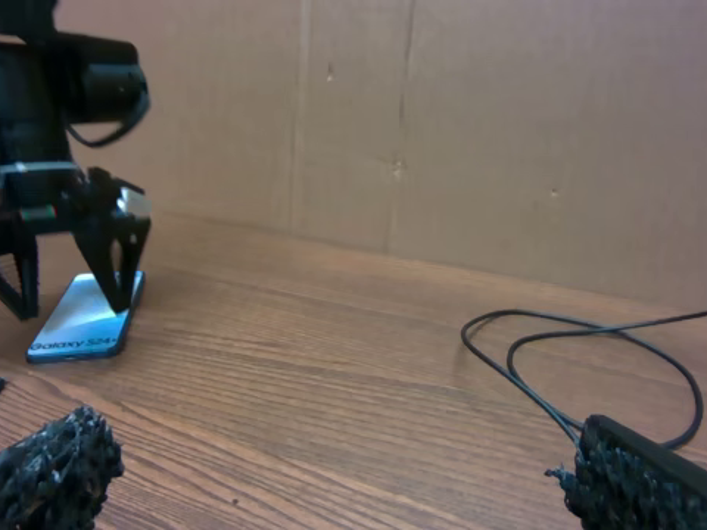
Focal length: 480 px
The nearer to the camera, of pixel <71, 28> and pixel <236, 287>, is pixel <236, 287>.
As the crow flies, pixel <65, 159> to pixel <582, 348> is 48.8 centimetres.
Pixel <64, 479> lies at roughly 7.9 centimetres from the camera.
